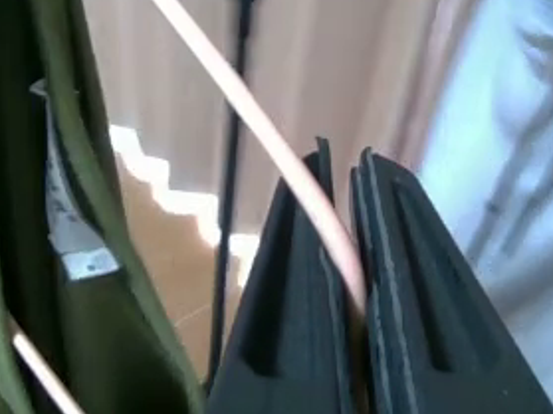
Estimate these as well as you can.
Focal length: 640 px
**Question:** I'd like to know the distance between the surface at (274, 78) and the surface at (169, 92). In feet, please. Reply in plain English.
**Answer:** 1.1 feet

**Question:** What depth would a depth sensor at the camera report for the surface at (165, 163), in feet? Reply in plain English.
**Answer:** 4.9 feet from the camera.

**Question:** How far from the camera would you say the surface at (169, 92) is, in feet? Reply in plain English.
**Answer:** The depth is 4.4 feet.

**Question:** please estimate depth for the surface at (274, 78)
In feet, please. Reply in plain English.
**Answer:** About 3.5 feet from the camera.

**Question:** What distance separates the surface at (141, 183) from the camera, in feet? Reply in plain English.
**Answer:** I'd estimate 5.2 feet.

